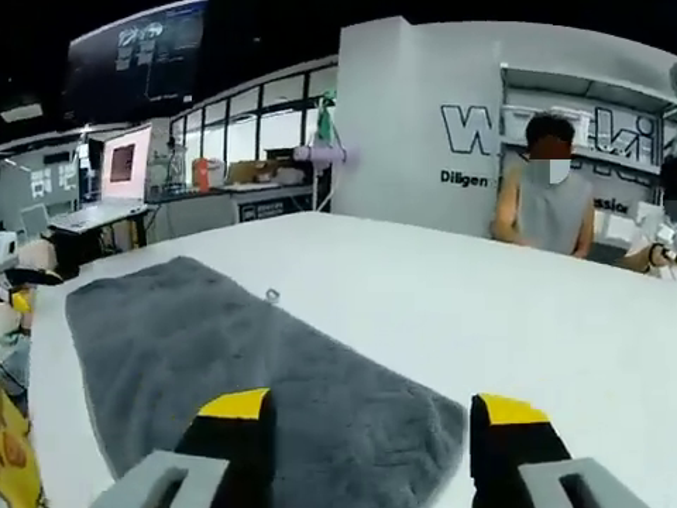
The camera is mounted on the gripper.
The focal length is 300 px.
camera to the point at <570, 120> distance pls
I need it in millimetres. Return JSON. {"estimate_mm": 1321}
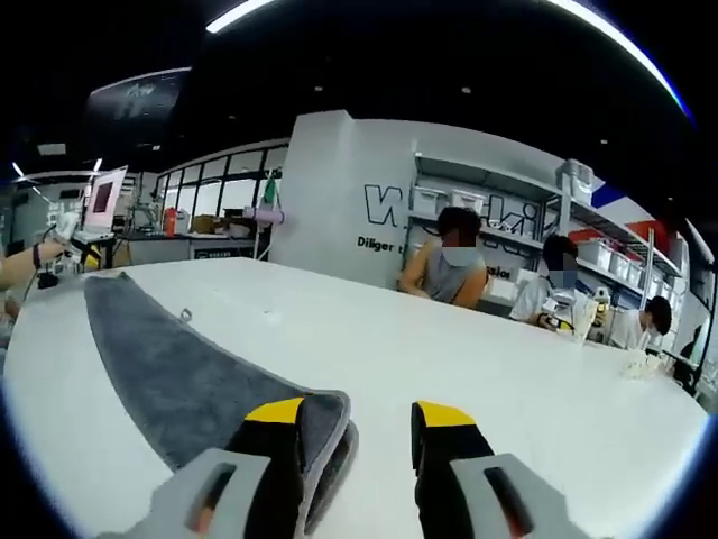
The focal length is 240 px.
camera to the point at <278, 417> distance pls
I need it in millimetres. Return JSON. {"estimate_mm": 83}
